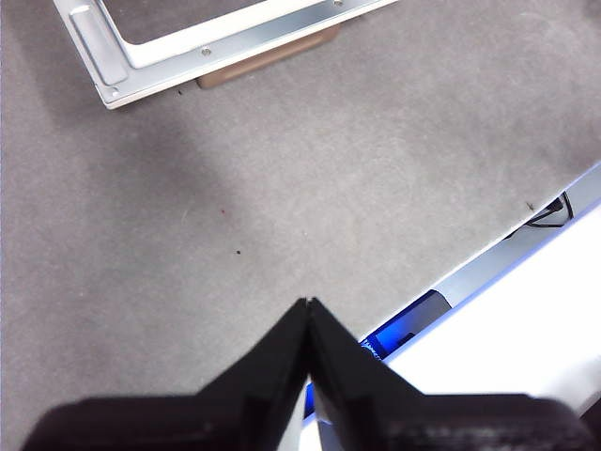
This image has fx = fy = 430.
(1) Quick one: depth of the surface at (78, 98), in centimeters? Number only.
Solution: 34.7
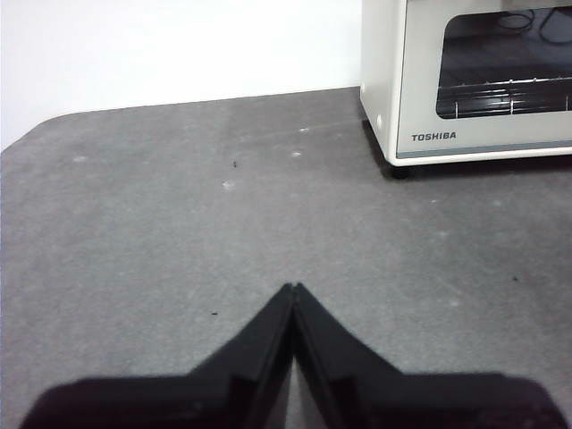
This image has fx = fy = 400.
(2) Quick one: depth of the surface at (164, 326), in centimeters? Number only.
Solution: 27.3
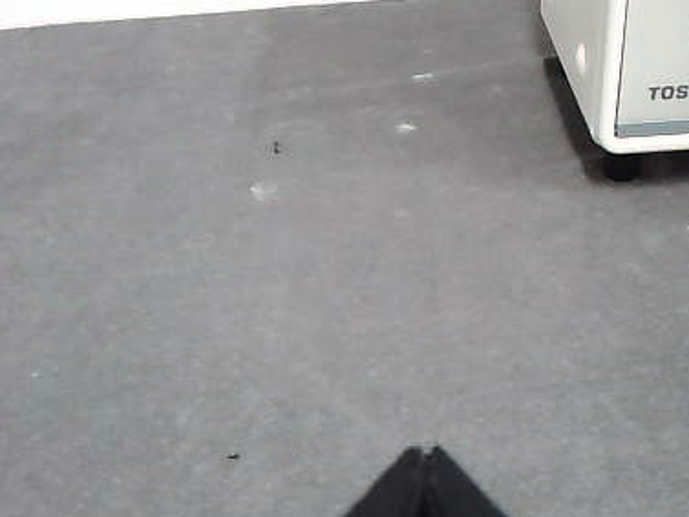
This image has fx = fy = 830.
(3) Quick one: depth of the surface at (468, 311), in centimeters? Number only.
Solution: 32.6
